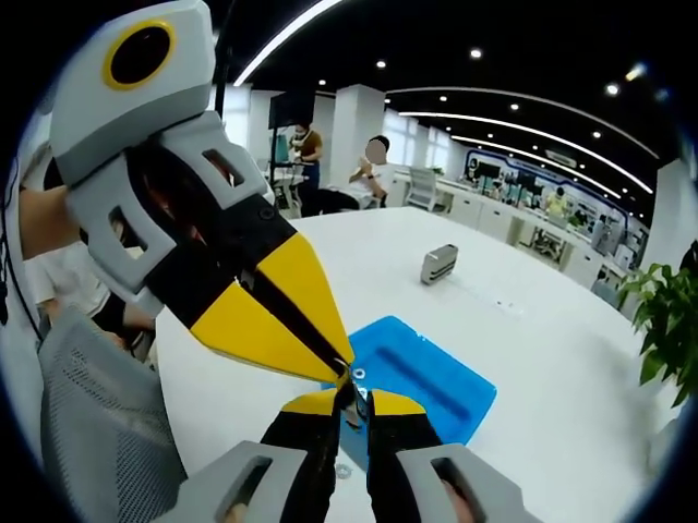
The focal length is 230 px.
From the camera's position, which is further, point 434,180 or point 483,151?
point 483,151

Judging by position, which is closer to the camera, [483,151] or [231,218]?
[231,218]

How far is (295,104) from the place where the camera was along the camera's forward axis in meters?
1.406

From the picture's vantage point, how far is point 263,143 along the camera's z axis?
3.312 m

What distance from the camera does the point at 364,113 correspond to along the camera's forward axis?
2.973 meters

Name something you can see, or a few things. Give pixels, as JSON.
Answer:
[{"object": "green plant", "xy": [665, 316]}]

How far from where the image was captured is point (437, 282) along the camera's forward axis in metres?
0.482

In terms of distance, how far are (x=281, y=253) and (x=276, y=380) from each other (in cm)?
22.9

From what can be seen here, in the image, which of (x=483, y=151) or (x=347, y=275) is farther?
(x=483, y=151)

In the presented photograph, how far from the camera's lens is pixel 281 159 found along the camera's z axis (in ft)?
5.318

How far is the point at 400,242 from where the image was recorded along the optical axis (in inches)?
26.35

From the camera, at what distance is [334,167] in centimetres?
344.8

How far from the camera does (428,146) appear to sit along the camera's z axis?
463.4 cm

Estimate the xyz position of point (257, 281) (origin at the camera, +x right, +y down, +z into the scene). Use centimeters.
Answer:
(-2.9, 0.2, 6.8)

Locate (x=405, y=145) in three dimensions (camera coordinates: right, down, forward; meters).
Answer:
(1.160, -2.880, 4.391)

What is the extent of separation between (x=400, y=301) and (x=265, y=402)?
28.5cm

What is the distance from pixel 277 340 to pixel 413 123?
5643 millimetres

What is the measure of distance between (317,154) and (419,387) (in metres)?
2.400
